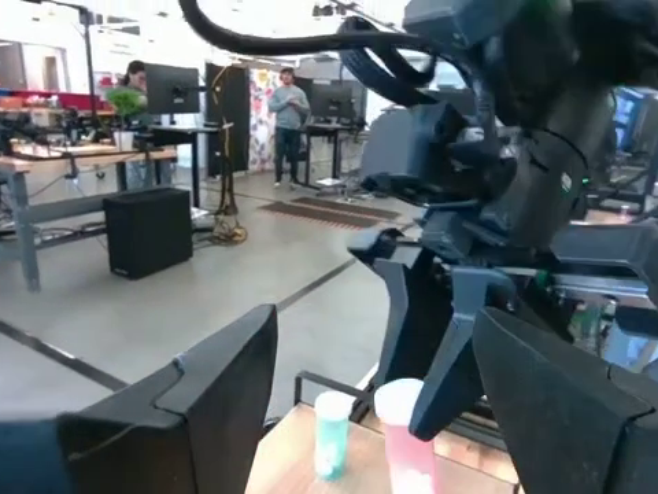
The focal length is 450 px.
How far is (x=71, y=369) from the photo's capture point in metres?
2.146

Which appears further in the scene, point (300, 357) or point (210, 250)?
point (210, 250)

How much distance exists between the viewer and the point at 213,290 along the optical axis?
3.112 metres

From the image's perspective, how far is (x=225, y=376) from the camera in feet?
0.227

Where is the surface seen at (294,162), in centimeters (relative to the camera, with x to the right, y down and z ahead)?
(-45.6, -111.2, 590.3)

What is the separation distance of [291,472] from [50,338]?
255.0cm

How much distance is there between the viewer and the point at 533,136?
19.1cm

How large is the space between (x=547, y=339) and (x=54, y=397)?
2.329m

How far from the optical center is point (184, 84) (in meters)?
3.815

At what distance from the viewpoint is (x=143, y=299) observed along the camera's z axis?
2919 millimetres

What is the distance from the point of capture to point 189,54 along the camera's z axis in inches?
198.63

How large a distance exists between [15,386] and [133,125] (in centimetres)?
231.6

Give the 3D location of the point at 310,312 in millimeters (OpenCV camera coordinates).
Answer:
(-116, 417, 2849)

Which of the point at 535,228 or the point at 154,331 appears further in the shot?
the point at 154,331

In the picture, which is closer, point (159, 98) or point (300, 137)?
point (159, 98)

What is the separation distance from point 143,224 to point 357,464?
311.7 centimetres

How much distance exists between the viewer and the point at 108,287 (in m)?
3.055

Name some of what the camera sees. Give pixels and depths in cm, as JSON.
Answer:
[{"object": "pale-capped bottle", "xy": [331, 432], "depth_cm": 32.9}]
